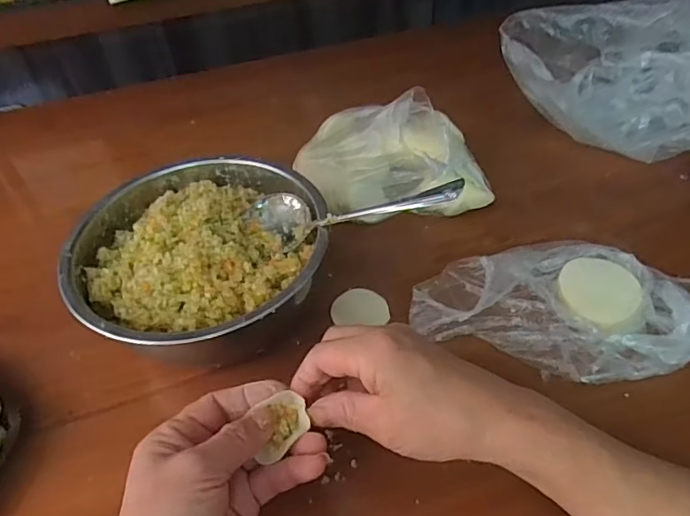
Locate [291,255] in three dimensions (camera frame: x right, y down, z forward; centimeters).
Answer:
(-4.0, -0.2, 39.3)

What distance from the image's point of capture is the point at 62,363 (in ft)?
1.335

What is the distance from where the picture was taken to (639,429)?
36.1 cm

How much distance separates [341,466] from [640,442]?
0.203 m

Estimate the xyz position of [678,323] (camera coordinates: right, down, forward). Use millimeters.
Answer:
(244, 48, 388)

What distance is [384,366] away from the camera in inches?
11.18

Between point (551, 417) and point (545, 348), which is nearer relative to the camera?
point (551, 417)

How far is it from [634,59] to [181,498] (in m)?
0.571

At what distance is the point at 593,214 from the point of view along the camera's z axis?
20.30 inches

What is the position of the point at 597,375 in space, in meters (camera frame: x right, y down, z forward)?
(0.173, 0.081, 0.362)

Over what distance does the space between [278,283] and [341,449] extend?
0.119 metres

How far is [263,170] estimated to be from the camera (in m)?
0.446

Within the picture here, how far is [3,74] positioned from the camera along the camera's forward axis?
2.499 ft

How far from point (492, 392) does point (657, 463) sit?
0.296 feet

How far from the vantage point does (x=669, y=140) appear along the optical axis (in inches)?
21.47

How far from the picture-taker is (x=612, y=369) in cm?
37.1

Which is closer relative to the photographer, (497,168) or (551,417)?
(551,417)

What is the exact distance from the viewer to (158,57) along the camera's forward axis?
81.5 cm

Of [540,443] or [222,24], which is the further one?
[222,24]

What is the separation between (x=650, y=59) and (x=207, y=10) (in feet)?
1.916

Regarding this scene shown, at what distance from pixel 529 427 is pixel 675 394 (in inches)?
6.93

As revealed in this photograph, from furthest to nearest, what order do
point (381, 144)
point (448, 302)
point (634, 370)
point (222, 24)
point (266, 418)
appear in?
point (222, 24), point (381, 144), point (448, 302), point (634, 370), point (266, 418)

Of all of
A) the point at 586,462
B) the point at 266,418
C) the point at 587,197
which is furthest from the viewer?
the point at 587,197
